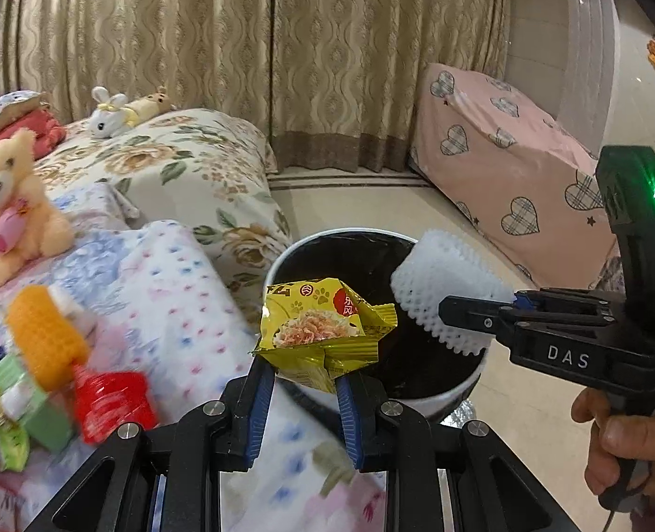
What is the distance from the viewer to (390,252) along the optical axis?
32.0cm

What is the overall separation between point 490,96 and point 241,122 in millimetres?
1385

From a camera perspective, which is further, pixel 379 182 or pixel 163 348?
pixel 379 182

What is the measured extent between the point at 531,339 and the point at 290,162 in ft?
5.915

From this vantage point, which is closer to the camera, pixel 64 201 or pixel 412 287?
pixel 412 287

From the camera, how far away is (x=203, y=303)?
0.250m

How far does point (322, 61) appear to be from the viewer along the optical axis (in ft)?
4.513

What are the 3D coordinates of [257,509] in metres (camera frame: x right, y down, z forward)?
(-0.039, 0.146, 0.125)

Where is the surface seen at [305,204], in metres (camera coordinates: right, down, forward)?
(-0.109, -0.306, 1.427)

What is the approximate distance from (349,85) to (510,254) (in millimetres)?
1287

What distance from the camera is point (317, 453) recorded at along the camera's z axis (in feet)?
0.528

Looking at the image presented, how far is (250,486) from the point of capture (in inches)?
5.37

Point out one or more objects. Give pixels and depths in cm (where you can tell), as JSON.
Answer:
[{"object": "orange foam net", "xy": [44, 339]}, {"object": "pink heart-print cover", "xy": [513, 179], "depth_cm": 112.9}, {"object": "black liner", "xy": [403, 364]}, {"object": "white foam net", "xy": [437, 282]}, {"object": "plush bear", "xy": [9, 198]}, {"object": "red net", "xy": [110, 402]}]

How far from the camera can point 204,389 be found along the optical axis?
0.607ft

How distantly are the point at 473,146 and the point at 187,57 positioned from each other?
62.36 inches

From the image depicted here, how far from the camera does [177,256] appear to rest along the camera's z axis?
298 millimetres

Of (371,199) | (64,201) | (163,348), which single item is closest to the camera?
(163,348)

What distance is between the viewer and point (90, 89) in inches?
38.84
